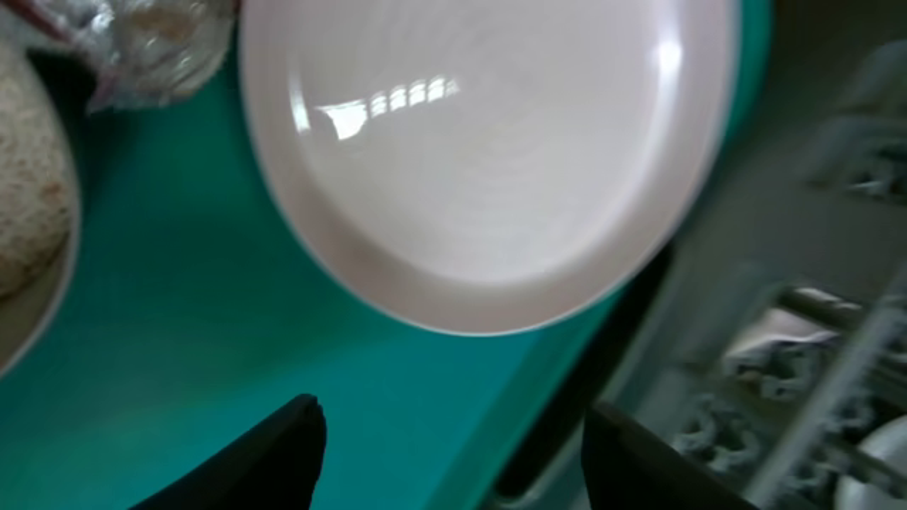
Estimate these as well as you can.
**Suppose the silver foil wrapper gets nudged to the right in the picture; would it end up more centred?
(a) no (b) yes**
b

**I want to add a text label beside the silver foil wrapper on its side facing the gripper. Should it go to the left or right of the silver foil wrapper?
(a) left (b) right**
b

